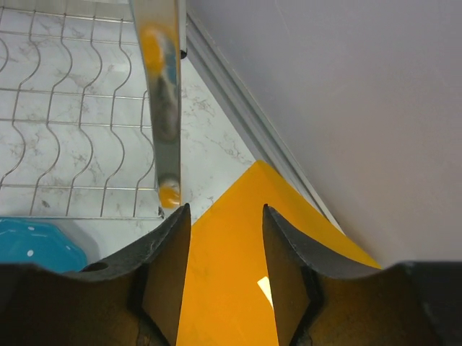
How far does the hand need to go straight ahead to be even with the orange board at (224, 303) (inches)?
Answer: 1.1 inches.
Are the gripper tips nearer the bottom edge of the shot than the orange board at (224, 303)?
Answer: No.
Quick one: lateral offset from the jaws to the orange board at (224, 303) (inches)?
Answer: Left 0.2 inches.
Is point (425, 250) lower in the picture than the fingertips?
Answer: Yes.
